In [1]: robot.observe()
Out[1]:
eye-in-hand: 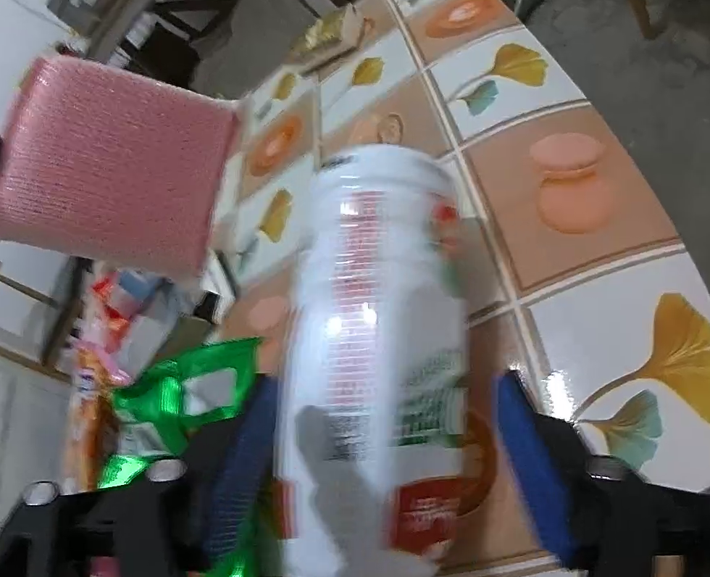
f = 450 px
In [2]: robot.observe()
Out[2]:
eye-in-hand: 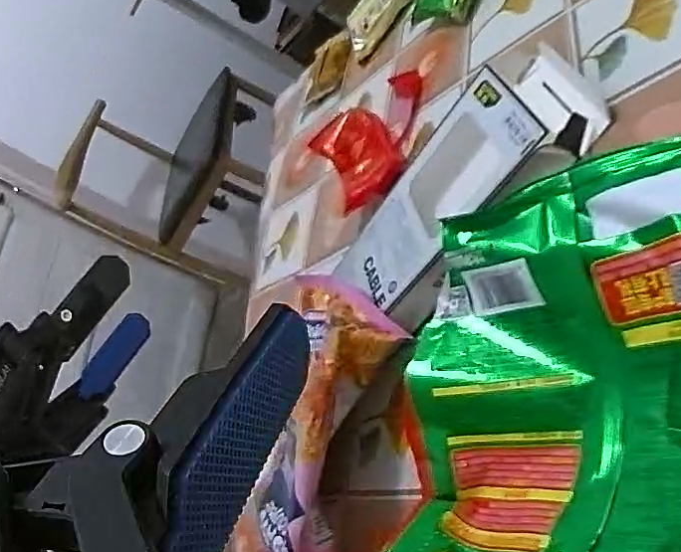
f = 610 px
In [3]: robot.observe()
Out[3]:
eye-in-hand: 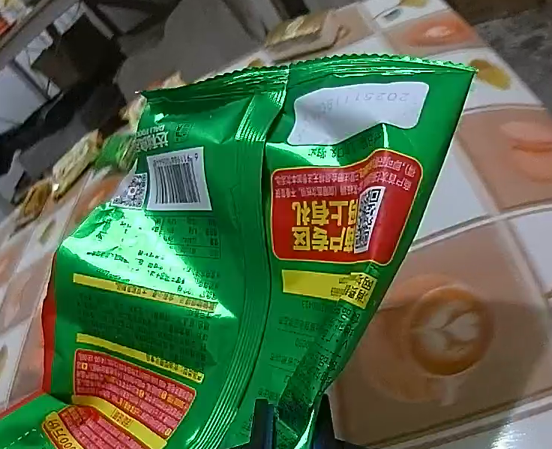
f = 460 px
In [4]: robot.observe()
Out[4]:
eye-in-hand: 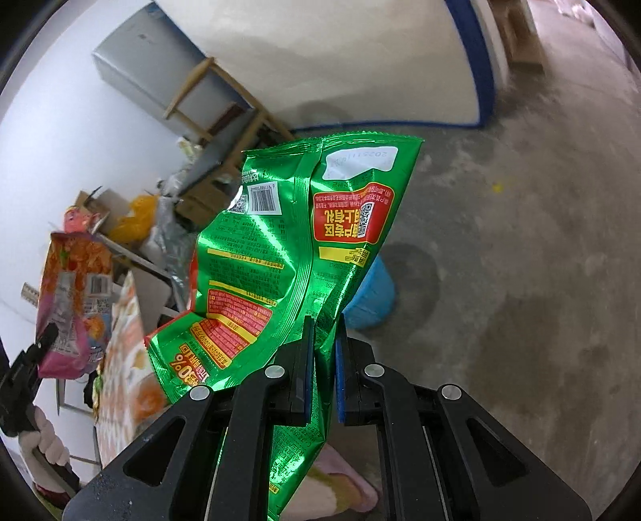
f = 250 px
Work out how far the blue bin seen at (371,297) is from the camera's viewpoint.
48.1 centimeters.
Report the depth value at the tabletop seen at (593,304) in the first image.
15.0 centimeters.
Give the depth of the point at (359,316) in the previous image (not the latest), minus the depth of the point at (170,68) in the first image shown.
-158.2 centimeters.
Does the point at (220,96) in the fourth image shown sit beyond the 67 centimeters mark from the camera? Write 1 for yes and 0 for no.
1
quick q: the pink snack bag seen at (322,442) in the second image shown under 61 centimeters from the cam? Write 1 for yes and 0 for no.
1
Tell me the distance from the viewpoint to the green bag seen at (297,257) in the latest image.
13.5 centimeters.
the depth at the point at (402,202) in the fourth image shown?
68.3 centimeters.
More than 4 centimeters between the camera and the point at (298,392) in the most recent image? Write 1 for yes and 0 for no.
1
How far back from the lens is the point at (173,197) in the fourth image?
129.9 centimeters.
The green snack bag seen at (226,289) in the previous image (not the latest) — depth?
13.5 centimeters.
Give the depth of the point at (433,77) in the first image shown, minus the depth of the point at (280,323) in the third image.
15.1 centimeters.
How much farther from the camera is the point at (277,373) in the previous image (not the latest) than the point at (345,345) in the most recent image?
2.4 centimeters.
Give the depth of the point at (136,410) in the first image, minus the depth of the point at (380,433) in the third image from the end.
-12.1 centimeters.
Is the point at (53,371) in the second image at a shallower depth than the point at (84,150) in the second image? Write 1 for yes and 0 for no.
1
